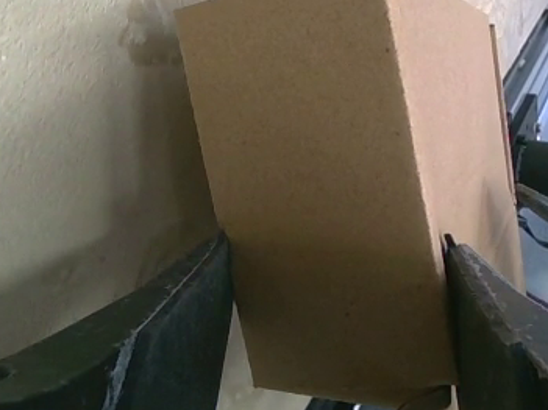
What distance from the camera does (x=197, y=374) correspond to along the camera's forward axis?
0.12 m

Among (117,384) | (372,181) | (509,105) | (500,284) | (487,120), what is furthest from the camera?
(509,105)

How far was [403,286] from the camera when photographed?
129 mm

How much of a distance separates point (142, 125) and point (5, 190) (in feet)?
0.13

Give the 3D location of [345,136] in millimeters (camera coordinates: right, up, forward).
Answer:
(15, 14, 127)

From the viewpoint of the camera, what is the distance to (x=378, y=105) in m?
0.12

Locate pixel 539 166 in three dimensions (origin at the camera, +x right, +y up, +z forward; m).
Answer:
(0.228, 0.033, 0.497)

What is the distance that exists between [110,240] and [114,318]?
0.07m

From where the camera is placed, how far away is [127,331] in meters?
0.09

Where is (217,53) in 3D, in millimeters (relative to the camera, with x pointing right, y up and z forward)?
(-12, 34, 136)

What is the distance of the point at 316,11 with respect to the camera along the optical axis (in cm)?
12.4

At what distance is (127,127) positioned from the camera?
0.541 feet

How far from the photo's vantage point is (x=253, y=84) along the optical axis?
0.438 feet

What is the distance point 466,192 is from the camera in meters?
0.16

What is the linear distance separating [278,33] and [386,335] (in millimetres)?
69

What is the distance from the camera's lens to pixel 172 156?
18.1cm

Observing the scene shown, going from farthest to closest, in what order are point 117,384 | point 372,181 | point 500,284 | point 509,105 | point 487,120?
point 509,105, point 487,120, point 372,181, point 500,284, point 117,384

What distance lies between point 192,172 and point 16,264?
5.8 centimetres

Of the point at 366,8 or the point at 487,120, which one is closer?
the point at 366,8

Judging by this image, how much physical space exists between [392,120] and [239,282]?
53 millimetres

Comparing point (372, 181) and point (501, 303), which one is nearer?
point (501, 303)

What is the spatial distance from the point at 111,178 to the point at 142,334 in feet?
0.26
